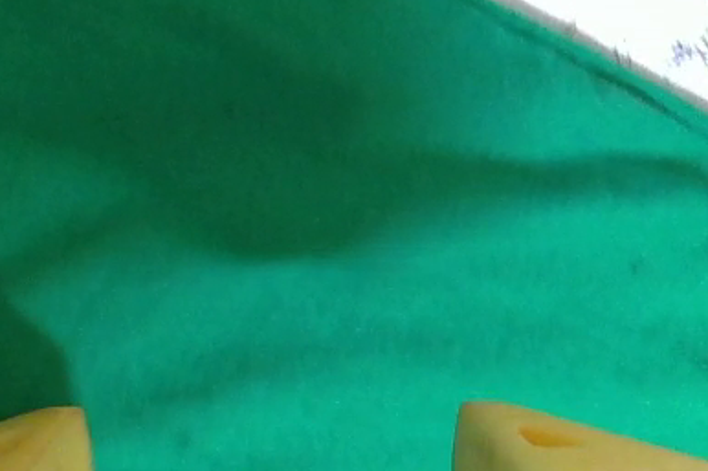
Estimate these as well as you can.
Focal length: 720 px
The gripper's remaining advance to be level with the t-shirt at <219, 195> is 2.1 centimeters.
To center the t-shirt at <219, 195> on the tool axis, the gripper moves 0.8 centimeters to the left and 2.5 centimeters up.
